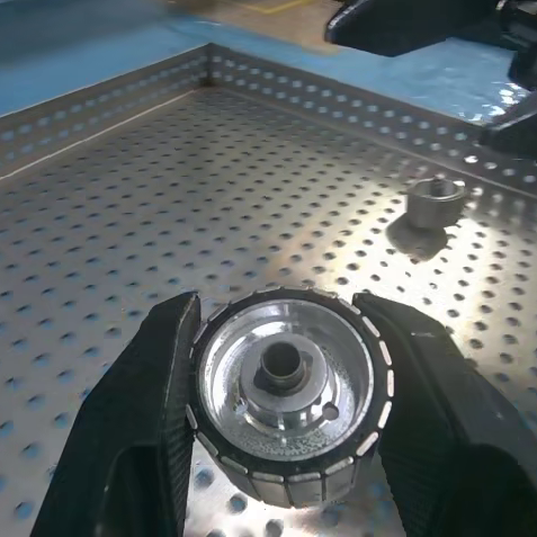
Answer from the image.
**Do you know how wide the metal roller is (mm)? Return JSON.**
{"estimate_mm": 34}

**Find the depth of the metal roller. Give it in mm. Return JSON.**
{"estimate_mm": 75}

